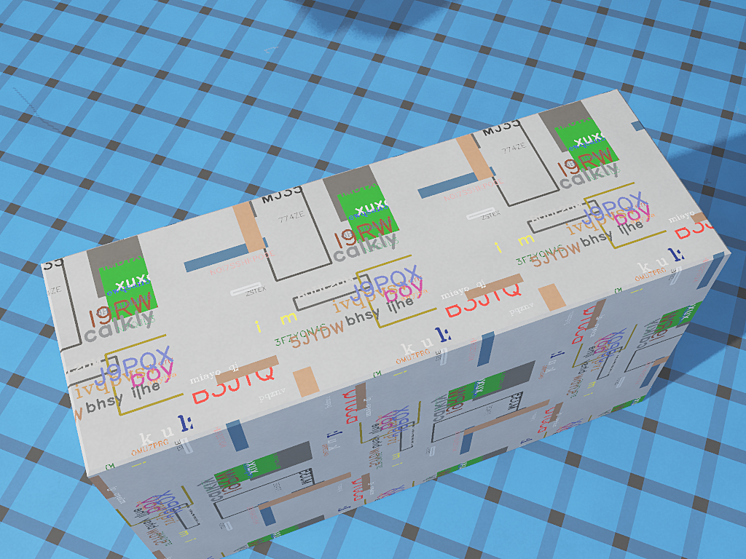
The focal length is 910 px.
How far is pixel (685, 396) from me, looking through this camera?
A) 20.3 cm B) 30.9 cm C) 71.7 cm D) 47.1 cm

B

How far is the box at pixel (377, 325) from me, looking through this camera?
A) 39.3 cm B) 21.8 cm

B

How far is pixel (334, 198) from me, looking through this camera?
A) 23.7 cm B) 11.7 cm

A

How far is pixel (348, 382) from me, looking through this camera?
A) 43.7 cm B) 91.0 cm C) 21.0 cm

C

How far is pixel (309, 175) from me, looking through this camera?
A) 51.7 cm B) 36.0 cm

B

How far is pixel (531, 78) from me, looking through this camera?
A) 38.5 cm B) 9.5 cm C) 19.2 cm

A

What's farther from the viewpoint: pixel (630, 172) or pixel (114, 164)?
A) pixel (114, 164) B) pixel (630, 172)

A

